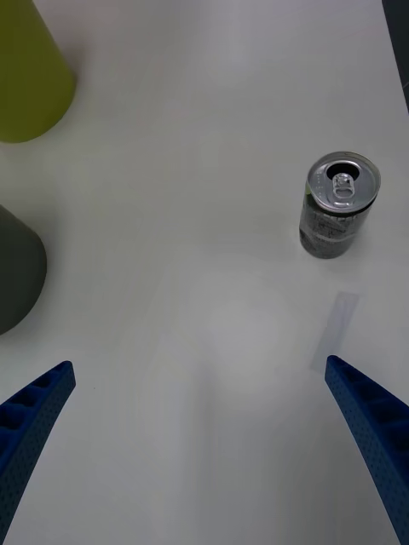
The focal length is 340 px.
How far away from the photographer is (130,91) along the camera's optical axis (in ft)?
1.530

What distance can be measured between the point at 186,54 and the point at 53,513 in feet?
1.871

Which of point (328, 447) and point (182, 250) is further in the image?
point (182, 250)

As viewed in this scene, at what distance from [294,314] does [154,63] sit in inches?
15.83

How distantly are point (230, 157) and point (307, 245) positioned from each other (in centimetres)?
14.7

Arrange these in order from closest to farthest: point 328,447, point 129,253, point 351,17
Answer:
point 328,447 → point 129,253 → point 351,17

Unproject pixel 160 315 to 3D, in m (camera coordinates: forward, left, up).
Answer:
(0.358, 0.046, -0.044)

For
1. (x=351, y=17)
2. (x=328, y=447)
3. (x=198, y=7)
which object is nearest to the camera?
(x=328, y=447)

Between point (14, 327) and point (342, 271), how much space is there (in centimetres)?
37.1

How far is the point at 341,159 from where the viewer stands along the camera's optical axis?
0.256 meters

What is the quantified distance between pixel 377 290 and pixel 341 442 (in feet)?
0.463

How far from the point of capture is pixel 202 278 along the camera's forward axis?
36.1 centimetres

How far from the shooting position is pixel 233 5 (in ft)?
1.554

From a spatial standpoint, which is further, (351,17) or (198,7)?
(198,7)

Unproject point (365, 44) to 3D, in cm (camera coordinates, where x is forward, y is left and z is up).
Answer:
(40.6, -19.8, 28.1)

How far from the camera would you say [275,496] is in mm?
284

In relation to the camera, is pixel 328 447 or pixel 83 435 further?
pixel 83 435

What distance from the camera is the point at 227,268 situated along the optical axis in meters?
0.358

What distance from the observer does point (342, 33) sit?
0.418 metres

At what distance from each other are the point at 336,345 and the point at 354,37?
38.0cm

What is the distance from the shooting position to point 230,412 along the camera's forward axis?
313 millimetres

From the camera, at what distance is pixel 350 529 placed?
266mm

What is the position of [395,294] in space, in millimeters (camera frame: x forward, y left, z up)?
(313, -181, -19)
